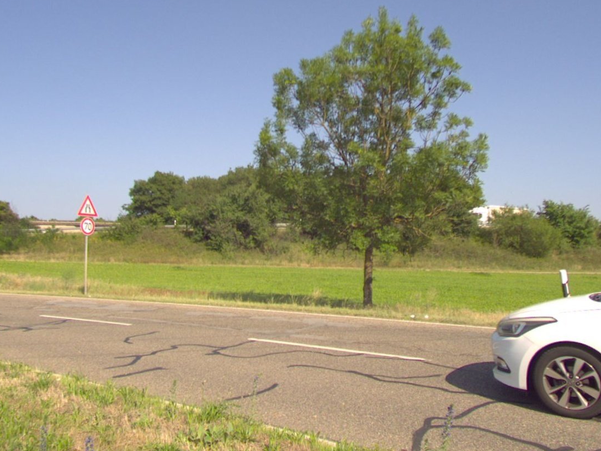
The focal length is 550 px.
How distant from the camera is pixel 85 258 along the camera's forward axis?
185 ft

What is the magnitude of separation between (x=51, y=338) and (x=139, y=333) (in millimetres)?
1468

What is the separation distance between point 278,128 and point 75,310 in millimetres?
6815

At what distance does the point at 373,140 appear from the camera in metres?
16.5

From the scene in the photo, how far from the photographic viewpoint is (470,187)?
529 inches

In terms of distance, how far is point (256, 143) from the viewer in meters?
14.5

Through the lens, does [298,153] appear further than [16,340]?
Yes

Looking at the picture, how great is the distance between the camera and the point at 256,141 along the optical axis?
1519cm

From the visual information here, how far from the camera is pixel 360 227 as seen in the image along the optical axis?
14.8 m

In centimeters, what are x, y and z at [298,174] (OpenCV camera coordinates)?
(-7, -123, 1390)

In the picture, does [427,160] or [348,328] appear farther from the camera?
[427,160]

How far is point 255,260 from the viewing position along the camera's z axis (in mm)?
56754

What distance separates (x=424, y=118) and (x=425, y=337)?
6.46 metres

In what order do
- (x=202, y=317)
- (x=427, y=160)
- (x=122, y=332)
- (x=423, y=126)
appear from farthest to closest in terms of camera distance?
(x=423, y=126) > (x=427, y=160) > (x=202, y=317) > (x=122, y=332)

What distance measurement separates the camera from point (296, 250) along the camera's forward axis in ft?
200

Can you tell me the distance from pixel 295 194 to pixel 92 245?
53877mm

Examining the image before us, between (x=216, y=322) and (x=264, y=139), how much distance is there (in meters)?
5.13

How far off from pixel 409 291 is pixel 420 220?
40.6 feet

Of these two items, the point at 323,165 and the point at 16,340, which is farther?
the point at 323,165

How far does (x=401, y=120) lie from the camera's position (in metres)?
14.5

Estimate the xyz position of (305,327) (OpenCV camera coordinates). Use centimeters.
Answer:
(8, 182, 1005)

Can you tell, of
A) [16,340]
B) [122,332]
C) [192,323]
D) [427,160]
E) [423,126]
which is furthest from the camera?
[423,126]

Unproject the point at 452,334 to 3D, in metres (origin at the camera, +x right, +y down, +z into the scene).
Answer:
(2.52, 1.76, 9.27)
